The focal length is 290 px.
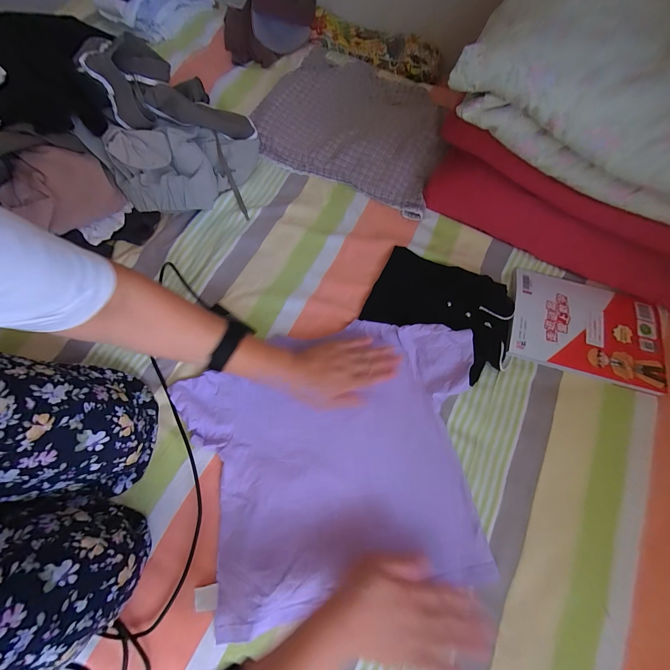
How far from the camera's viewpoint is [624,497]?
0.417m

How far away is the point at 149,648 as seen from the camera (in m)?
0.357

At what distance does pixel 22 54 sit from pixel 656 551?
3.956ft

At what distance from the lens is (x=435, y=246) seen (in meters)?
0.554

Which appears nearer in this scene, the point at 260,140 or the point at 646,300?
the point at 646,300

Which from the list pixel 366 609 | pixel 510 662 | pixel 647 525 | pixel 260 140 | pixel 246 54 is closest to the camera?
pixel 366 609

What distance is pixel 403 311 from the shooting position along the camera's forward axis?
0.510m

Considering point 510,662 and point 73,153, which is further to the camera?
point 73,153

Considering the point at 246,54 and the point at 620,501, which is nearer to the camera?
the point at 620,501

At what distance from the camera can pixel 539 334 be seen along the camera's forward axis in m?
0.486

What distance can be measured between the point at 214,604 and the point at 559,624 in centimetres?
43.2

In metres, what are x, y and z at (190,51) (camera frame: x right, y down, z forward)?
(-0.377, -0.742, 0.761)

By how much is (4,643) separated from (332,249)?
60.8cm

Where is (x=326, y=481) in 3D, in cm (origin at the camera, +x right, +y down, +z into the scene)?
(-1.3, 21.1, 42.0)

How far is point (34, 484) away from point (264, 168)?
0.628 metres

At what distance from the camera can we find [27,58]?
475 millimetres

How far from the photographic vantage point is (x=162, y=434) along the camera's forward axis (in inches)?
17.43

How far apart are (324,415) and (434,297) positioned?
27.5 cm

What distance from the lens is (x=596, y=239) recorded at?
1.580 ft

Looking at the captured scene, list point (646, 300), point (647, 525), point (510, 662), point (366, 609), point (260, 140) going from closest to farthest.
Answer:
point (366, 609), point (510, 662), point (647, 525), point (646, 300), point (260, 140)

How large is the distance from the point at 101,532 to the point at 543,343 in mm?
674

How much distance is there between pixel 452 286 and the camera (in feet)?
1.671

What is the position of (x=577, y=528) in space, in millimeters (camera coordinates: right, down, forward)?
(334, 265, 400)
